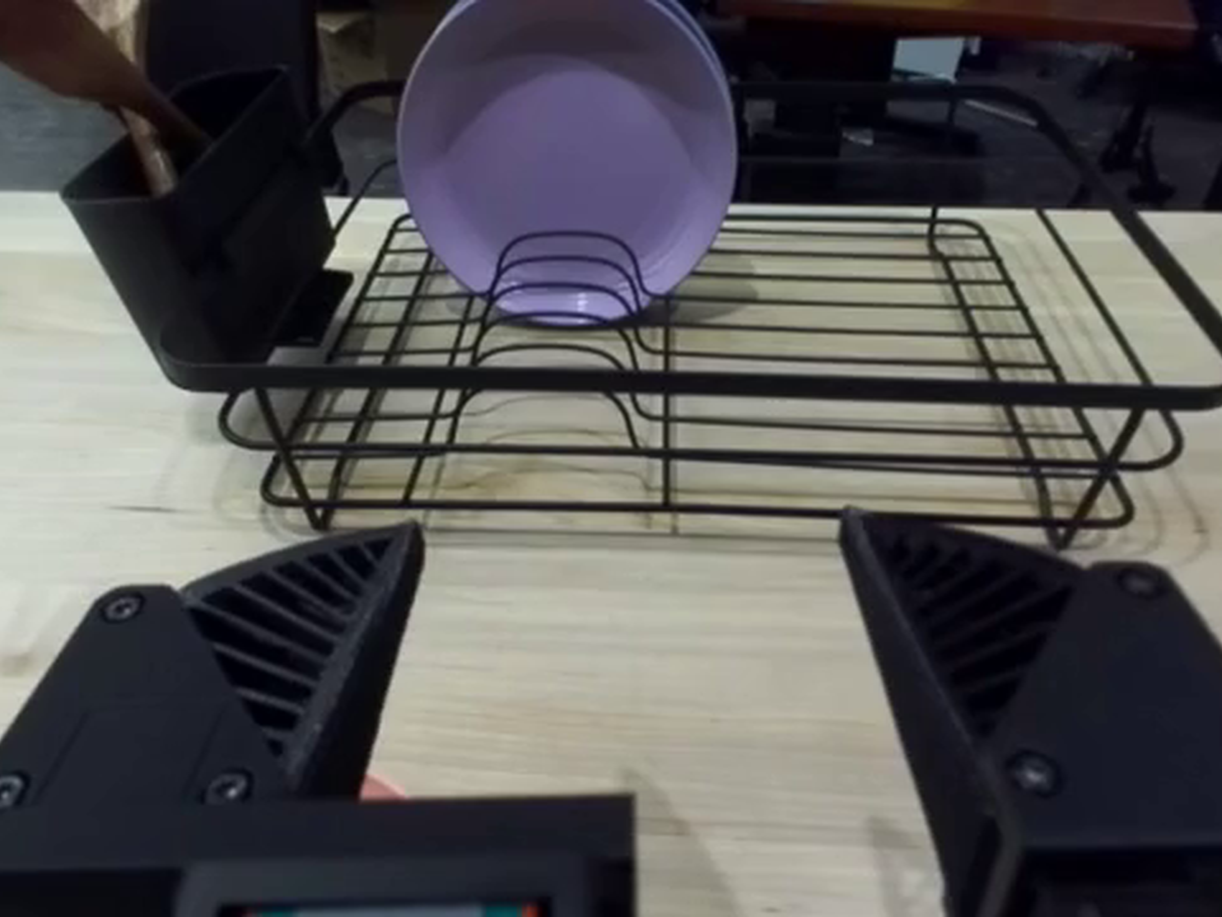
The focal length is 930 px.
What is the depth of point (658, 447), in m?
0.440
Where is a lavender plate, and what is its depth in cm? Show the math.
Position in the image: (566, 141)
Opposite edges: (398, 163), (737, 163)
Apparent size = 737 - 398 = 339 px
Physical size ≈ 17.3 cm
Depth = focal length × physical size / apparent size = 930 × 17.3 / 339 = 47.5 cm
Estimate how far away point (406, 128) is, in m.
0.468
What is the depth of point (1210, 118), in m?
2.806
